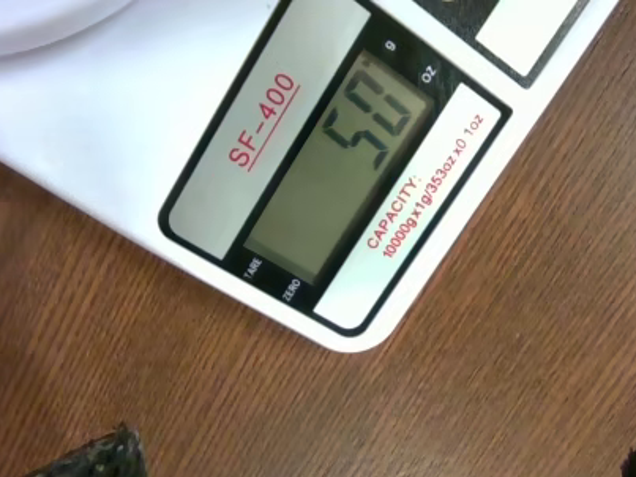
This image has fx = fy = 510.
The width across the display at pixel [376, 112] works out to 2 centimetres.
